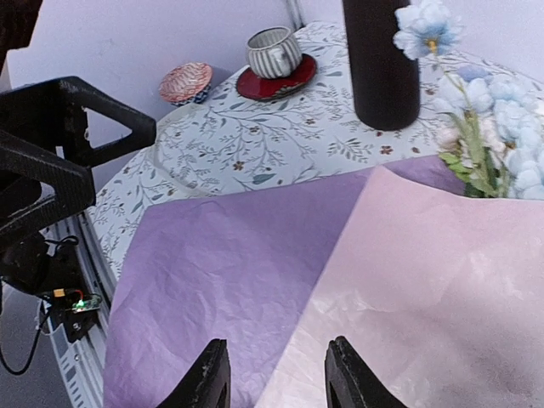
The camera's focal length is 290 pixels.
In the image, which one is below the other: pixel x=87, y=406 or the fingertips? pixel x=87, y=406
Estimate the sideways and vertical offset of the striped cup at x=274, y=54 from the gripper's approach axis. right: 0.3 cm, up: 12.2 cm
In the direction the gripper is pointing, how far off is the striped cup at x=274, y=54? 43.2 cm
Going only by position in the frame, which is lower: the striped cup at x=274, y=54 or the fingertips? the fingertips
